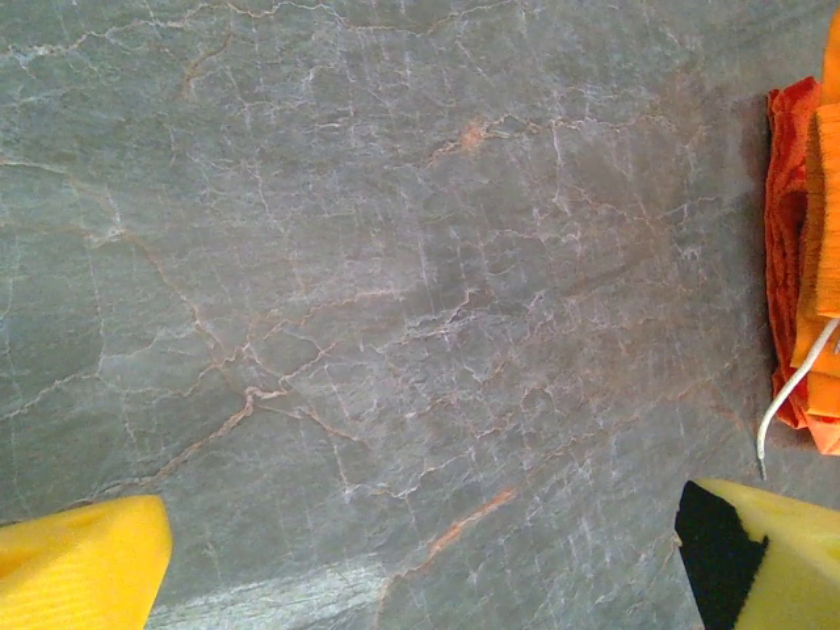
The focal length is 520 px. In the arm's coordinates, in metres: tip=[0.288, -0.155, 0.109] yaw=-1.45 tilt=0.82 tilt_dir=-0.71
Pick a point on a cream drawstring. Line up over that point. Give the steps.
Cream drawstring: pixel (827, 334)
Spot straight below the gripper: (239, 439)
Offset right in the image ≈ 0.410 m
Offset up in the image ≈ 0.035 m
Image right, in the arm's axes = (cos(yaw), sin(yaw)) = (cos(-1.45), sin(-1.45)) = (0.121, -0.993)
Image up, in the arm's axes = (-sin(yaw), cos(yaw)) = (0.993, 0.121)
Move = offset right · image right + offset up · image up = 0.410 · (0.121, -0.993) + 0.035 · (0.993, 0.121) = (0.084, -0.403) m
New position = tip + move = (0.288, -0.155) + (0.084, -0.403) = (0.372, -0.558) m
Distance to move = √(0.084² + (-0.403)²) = 0.412 m
Already lined up (within 0.02 m)? 0.412 ≥ 0.02, so no
